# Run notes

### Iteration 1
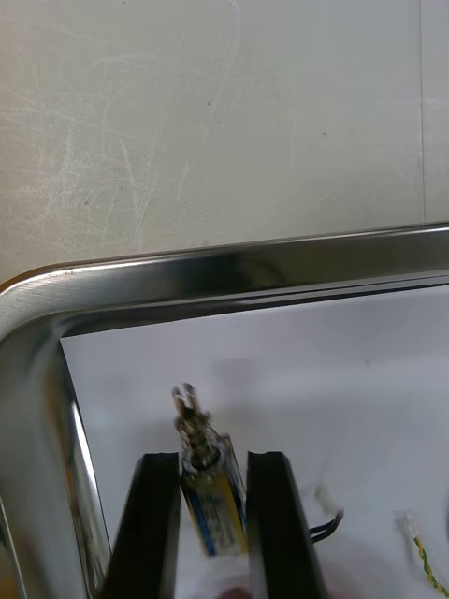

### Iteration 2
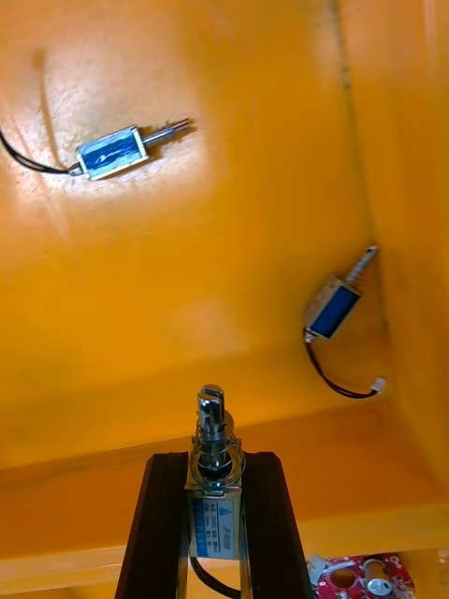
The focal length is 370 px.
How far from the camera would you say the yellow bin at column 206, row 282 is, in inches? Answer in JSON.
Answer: {"answer_in": 7.9}
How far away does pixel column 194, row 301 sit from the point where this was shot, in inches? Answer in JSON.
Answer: {"answer_in": 8.1}
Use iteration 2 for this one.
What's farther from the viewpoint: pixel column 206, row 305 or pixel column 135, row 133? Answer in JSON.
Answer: {"answer": "pixel column 206, row 305"}
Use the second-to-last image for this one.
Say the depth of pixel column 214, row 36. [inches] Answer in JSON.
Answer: {"answer_in": 4.4}
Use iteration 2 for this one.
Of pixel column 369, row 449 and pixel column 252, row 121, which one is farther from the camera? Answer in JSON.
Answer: {"answer": "pixel column 369, row 449"}
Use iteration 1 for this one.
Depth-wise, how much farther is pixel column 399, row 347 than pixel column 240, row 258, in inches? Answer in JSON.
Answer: {"answer_in": 1.5}
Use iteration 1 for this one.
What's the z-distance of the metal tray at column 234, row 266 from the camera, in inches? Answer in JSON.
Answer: {"answer_in": 3.6}
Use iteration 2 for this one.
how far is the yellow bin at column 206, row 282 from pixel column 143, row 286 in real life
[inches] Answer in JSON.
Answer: {"answer_in": 1.4}
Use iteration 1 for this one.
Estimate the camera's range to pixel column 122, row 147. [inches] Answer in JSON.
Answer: {"answer_in": 4.5}
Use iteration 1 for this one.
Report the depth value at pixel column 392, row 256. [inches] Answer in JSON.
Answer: {"answer_in": 3.6}
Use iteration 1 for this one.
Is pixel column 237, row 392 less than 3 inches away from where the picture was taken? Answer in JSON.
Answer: {"answer": false}
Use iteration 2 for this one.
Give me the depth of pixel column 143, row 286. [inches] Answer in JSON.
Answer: {"answer_in": 8.1}
